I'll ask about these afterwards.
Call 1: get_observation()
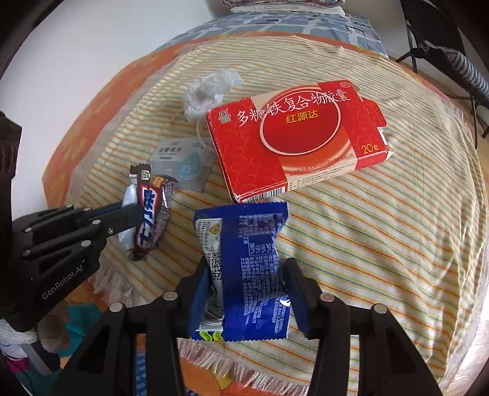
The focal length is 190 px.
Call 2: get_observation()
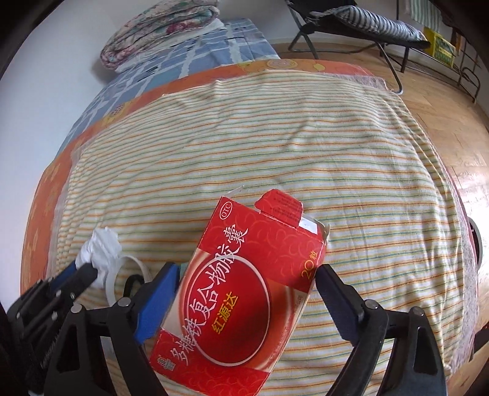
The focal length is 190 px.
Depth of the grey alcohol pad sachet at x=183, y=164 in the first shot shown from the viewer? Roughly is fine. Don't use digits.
seven inches
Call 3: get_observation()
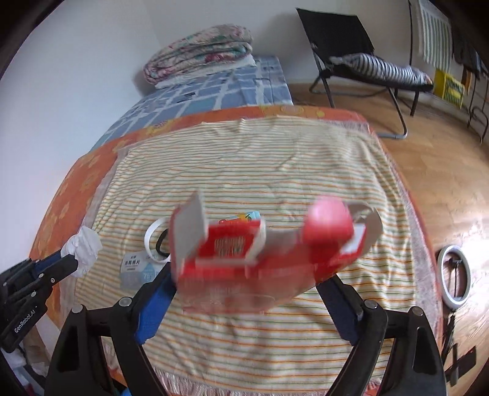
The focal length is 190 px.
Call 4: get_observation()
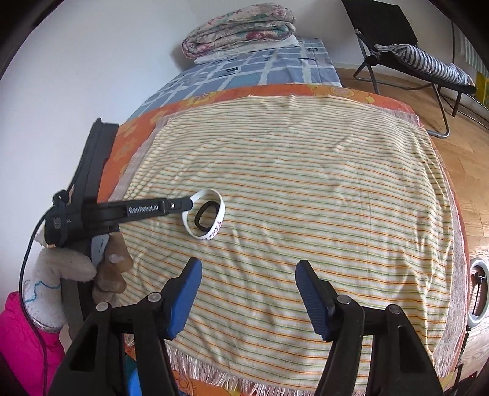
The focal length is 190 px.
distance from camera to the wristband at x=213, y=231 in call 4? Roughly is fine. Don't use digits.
nine inches
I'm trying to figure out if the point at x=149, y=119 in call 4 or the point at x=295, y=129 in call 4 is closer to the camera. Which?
the point at x=295, y=129 in call 4
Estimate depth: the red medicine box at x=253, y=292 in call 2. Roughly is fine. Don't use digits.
four inches
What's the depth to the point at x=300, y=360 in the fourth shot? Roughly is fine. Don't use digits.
five inches
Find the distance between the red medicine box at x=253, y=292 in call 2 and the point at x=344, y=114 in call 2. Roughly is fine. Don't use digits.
eight inches
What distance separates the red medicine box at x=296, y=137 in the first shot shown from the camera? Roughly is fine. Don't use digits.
five inches
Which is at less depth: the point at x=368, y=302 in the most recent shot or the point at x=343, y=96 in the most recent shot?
the point at x=368, y=302 in the most recent shot
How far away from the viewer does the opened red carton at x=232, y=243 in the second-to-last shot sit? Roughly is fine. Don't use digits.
three inches
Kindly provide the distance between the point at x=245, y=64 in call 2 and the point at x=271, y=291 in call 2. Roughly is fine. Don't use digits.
sixteen inches
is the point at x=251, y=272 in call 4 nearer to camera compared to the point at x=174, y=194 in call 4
yes
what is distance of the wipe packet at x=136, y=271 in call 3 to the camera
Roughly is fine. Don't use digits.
nine inches
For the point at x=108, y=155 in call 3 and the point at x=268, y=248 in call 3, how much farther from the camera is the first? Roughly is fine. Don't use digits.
seventeen inches
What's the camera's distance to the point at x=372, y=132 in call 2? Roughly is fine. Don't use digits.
six inches
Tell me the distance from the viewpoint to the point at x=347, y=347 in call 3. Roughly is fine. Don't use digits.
six inches
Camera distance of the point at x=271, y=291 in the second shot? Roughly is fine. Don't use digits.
four inches
